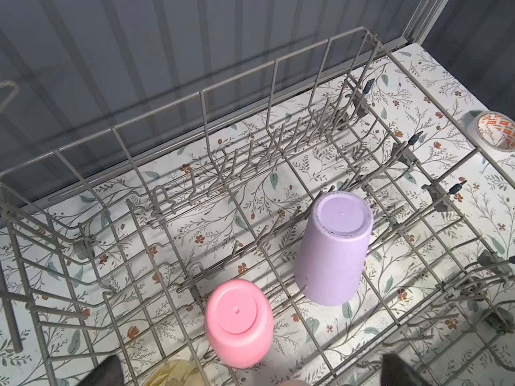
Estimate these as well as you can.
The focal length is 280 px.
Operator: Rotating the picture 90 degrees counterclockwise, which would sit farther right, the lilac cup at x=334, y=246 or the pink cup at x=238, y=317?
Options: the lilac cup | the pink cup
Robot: the pink cup
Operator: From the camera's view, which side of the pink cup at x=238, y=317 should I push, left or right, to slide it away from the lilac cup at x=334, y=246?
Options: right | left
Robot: right
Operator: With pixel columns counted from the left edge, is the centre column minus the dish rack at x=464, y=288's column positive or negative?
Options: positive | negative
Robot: negative
